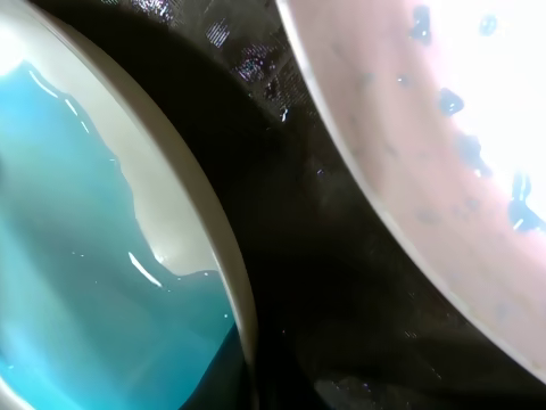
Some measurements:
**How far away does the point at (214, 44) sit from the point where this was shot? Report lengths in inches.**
roughly 3.1in

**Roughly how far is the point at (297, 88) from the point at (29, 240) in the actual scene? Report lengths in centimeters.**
roughly 10.6cm

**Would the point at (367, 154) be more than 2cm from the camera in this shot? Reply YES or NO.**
YES

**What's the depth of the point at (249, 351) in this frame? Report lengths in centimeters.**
roughly 7.6cm

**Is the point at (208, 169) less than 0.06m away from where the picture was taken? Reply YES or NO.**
NO

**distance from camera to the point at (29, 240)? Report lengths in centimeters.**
roughly 12.2cm

